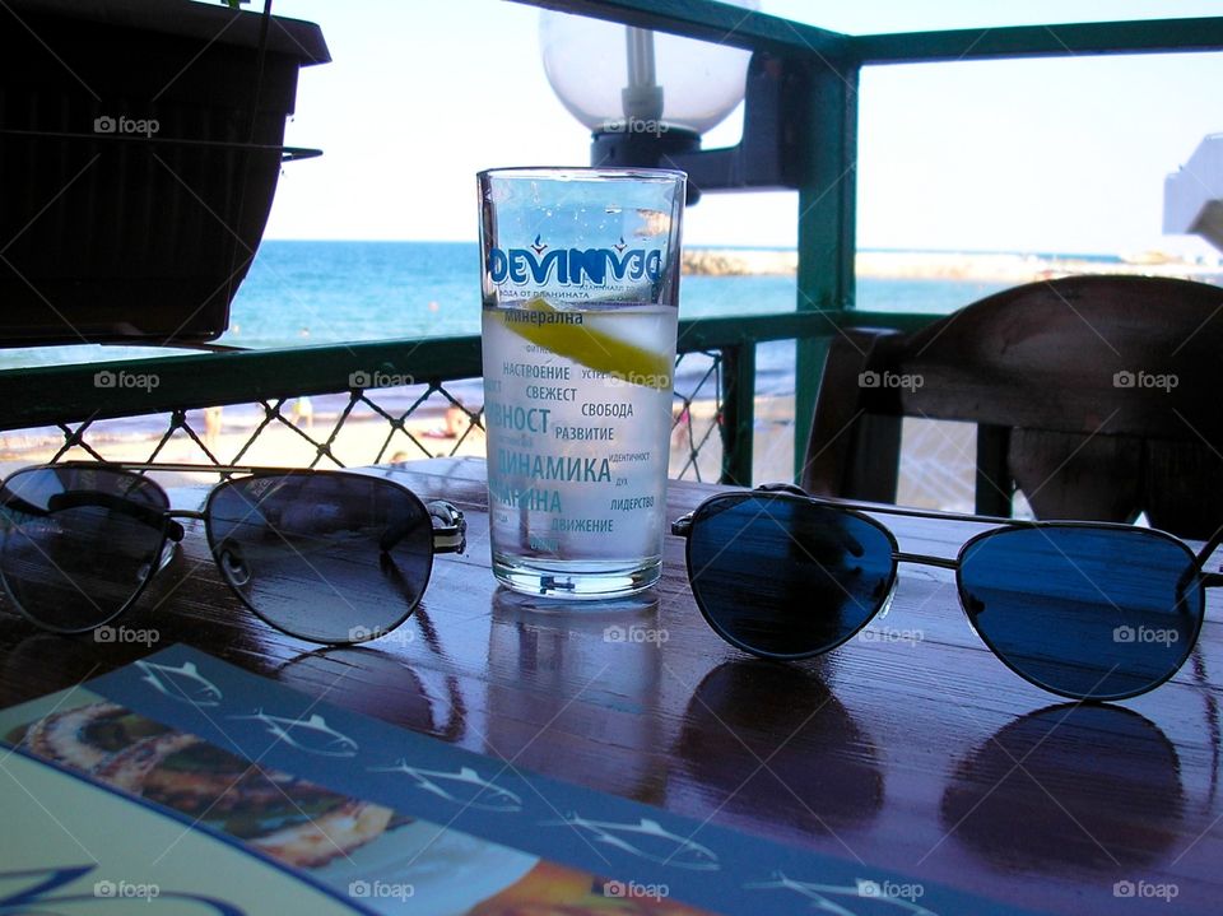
[INFO] the sunglass lens at (1084,607) distance to camera: 43 cm
[INFO] the lemon slice in glass distance to camera: 47 cm
[INFO] the sunglass lens at (1084,607) estimated length: 6 cm
